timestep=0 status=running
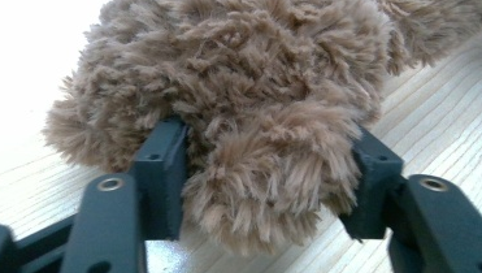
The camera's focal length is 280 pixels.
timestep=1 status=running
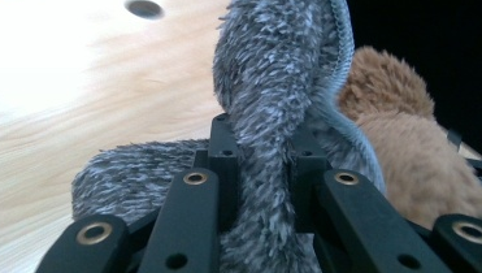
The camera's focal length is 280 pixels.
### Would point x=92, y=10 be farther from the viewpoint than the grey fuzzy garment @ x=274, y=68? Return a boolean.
true

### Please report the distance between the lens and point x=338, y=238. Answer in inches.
2.7in

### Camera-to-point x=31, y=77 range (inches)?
10.4in

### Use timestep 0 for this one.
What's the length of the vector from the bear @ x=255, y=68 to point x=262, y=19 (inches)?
0.6in

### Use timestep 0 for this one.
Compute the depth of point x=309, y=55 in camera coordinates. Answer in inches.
3.6in

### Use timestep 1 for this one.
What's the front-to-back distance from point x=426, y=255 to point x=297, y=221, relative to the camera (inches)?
1.3in

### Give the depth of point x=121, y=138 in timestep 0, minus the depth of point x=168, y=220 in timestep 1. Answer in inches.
1.7in

